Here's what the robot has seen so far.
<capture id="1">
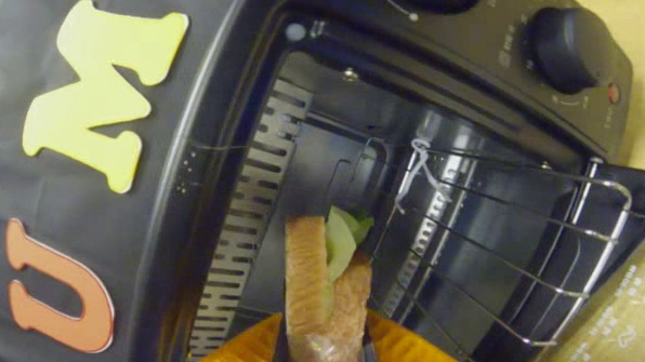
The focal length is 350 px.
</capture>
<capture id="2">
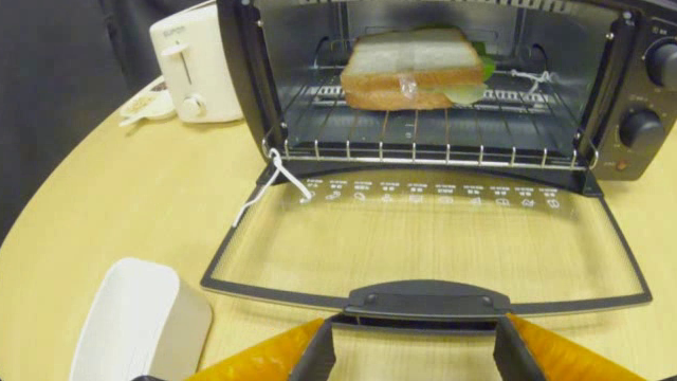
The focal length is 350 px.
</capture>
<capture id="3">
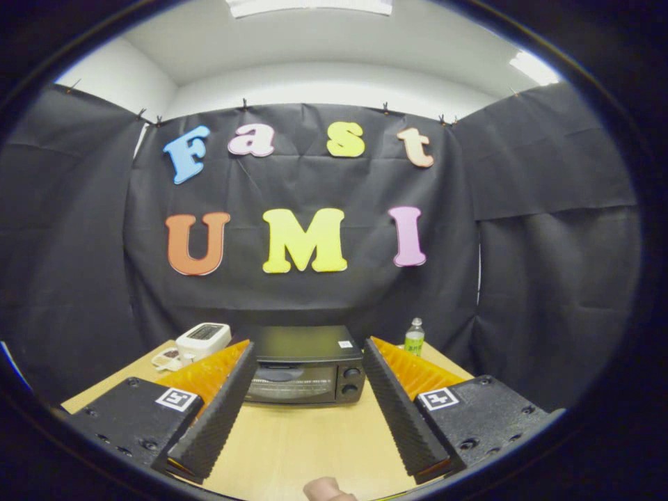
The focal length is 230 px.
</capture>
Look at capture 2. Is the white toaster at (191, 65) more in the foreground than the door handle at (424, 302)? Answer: no
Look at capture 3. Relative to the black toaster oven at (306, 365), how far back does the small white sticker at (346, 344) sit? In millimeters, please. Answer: 91
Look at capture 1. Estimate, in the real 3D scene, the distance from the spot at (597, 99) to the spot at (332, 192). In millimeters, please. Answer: 263
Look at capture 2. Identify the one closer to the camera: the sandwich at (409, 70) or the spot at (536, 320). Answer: spot at (536, 320)
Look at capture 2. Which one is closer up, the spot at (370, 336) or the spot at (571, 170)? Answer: spot at (370, 336)
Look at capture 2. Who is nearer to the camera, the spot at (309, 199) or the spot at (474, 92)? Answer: spot at (474, 92)
